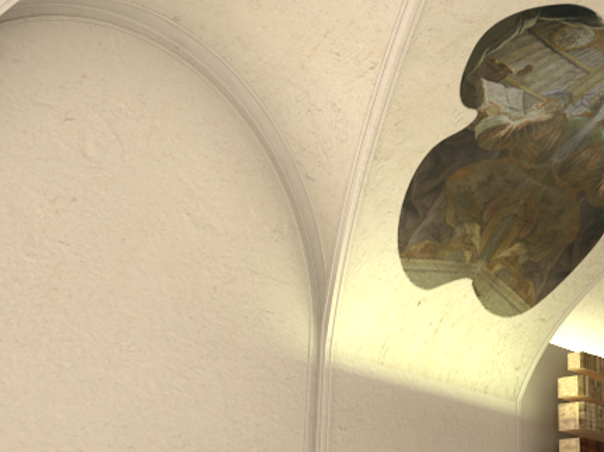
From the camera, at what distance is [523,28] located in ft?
35.4

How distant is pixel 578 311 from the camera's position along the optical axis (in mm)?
15162

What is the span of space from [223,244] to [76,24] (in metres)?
2.25

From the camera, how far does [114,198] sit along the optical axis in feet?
33.6

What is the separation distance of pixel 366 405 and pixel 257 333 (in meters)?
1.46

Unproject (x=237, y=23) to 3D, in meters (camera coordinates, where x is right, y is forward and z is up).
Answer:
(-0.55, 10.77, 1.75)

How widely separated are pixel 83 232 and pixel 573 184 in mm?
5339

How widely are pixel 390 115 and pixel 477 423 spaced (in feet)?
12.7

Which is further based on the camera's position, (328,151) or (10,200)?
(328,151)

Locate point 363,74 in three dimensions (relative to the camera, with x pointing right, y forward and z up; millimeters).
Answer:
(537, 10766, 1314)

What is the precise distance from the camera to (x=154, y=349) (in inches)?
403

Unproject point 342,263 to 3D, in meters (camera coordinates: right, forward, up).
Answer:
(0.38, 11.50, -0.35)

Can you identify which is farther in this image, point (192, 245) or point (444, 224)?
point (444, 224)

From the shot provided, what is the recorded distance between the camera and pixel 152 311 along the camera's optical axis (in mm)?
10289

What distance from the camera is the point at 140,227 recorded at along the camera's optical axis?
10370mm

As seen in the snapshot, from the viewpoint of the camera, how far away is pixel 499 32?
1075 cm

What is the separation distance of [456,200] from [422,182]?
0.55m

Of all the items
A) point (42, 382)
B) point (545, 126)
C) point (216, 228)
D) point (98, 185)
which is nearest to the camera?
point (42, 382)

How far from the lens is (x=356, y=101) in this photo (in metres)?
10.9

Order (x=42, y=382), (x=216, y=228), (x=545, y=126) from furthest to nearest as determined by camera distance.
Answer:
1. (x=545, y=126)
2. (x=216, y=228)
3. (x=42, y=382)

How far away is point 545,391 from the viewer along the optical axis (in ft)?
46.9

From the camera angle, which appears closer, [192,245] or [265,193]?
[192,245]

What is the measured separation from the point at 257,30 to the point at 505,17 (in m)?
2.15
